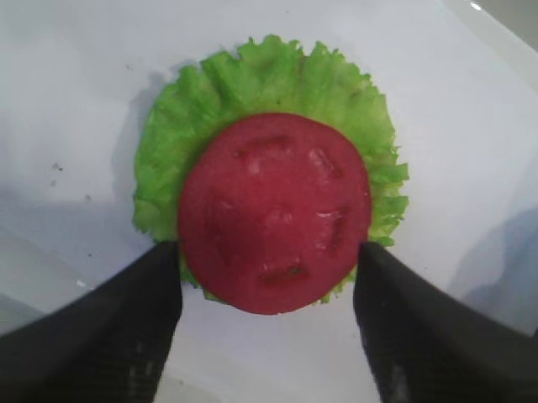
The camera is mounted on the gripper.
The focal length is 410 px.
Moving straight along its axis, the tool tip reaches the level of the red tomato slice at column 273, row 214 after 3.8 cm.
